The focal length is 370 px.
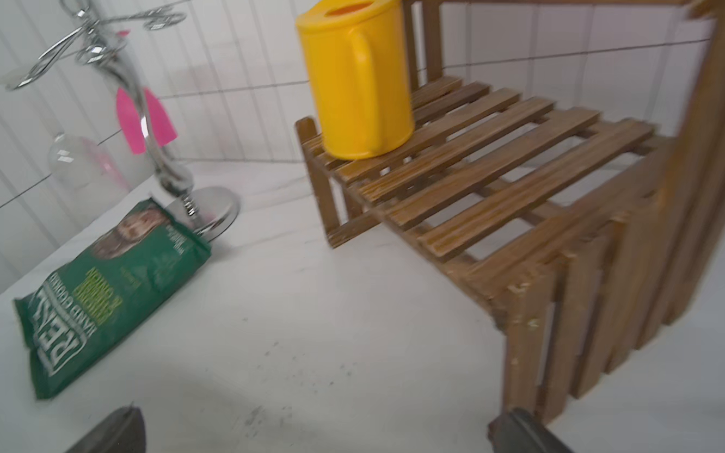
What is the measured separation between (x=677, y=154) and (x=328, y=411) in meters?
0.300

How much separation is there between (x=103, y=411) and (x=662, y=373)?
0.517 metres

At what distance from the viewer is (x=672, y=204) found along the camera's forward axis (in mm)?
234

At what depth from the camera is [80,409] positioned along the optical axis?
367mm

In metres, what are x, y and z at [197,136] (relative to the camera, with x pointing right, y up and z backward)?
(-0.398, 0.200, -0.827)

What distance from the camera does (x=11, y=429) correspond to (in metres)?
0.360

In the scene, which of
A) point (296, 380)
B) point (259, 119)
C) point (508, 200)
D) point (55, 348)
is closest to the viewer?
point (508, 200)

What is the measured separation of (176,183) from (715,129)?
588 mm

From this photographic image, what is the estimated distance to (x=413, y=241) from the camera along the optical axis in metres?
0.264

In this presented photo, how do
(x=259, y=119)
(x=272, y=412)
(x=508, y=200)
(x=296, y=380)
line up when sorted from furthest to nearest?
(x=259, y=119), (x=296, y=380), (x=272, y=412), (x=508, y=200)

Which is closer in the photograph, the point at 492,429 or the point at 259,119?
the point at 492,429

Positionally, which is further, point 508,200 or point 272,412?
point 272,412

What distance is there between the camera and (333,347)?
380 millimetres

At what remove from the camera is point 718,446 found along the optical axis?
0.279m

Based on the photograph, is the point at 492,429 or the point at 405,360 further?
the point at 405,360

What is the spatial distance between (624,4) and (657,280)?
0.180 metres

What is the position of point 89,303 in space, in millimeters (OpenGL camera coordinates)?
(-354, -93, -434)

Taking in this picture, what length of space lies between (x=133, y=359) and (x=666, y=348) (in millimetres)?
528

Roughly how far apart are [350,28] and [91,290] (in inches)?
17.34

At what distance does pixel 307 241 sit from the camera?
52.0 cm

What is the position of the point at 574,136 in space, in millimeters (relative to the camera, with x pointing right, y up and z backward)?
(182, 74, -342)

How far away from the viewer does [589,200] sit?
10.23 inches

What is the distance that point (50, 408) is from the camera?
37.2cm
